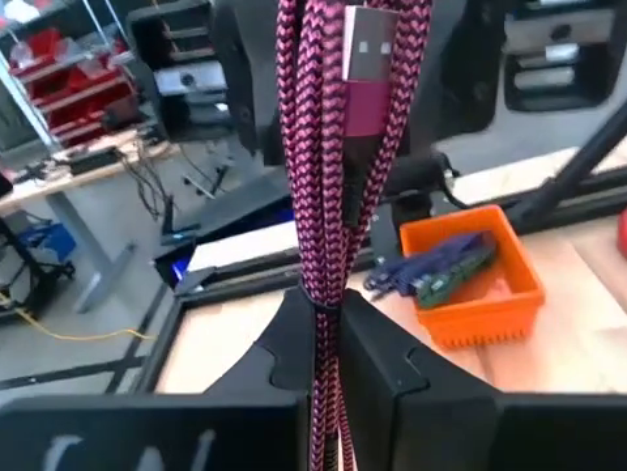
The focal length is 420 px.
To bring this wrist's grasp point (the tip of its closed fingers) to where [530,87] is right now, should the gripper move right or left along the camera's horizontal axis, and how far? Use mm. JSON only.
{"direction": "right", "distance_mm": 81}

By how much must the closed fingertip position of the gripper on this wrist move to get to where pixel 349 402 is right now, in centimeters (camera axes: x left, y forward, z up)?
(-0.4, -2.2, -1.4)

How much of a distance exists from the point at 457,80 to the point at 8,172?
2866 mm

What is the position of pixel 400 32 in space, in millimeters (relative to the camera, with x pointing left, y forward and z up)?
(-17, 82, 39)

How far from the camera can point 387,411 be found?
6.5 centimetres

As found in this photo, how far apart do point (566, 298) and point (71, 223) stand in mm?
2790

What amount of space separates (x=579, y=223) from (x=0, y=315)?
3123mm

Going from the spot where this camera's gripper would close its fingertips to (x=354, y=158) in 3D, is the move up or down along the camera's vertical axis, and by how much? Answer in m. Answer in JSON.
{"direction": "up", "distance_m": 0.036}

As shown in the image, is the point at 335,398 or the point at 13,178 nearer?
the point at 335,398

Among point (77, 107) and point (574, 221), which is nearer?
point (574, 221)

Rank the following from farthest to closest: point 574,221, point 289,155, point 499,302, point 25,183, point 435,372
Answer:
point 25,183 > point 574,221 > point 499,302 > point 289,155 > point 435,372

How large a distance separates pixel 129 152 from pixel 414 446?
83.03 inches

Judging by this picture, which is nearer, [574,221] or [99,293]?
[574,221]

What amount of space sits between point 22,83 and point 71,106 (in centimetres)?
48.8

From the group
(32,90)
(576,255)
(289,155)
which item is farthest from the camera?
(32,90)

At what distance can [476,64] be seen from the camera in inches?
5.74

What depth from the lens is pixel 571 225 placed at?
536mm

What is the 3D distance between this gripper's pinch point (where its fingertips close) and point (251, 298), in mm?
523

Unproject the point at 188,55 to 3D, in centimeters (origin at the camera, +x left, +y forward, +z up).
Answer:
(5.3, 17.6, 7.6)

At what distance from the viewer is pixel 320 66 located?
0.080 metres

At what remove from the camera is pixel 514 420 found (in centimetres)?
3.7

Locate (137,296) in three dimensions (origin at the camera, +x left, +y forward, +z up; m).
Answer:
(1.059, 2.475, -0.366)

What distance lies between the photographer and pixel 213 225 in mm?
1222

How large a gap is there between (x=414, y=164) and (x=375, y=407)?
0.465 meters

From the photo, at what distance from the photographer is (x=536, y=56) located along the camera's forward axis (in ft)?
0.525

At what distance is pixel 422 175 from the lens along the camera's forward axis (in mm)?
522

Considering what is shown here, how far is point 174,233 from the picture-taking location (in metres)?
1.273
